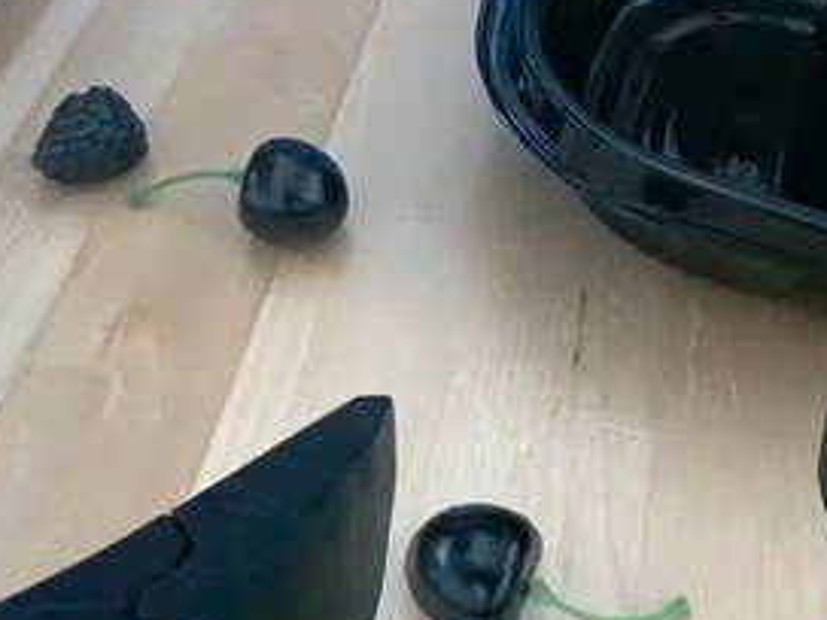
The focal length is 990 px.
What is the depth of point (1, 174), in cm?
24.8
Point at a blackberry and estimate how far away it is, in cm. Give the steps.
Pixel: (86, 135)
Edge pixels: (53, 178), (128, 103)
Apparent span = √((128 - 53)² + (178 - 103)²) = 106 px
Physical span ≈ 2.6 cm
Depth = focal length · physical span / apparent span = 990 · 2.6 / 106 = 24.3 cm
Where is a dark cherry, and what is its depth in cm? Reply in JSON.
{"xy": [472, 566], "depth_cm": 18.0}
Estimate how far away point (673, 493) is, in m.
0.210
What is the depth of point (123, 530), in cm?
19.7
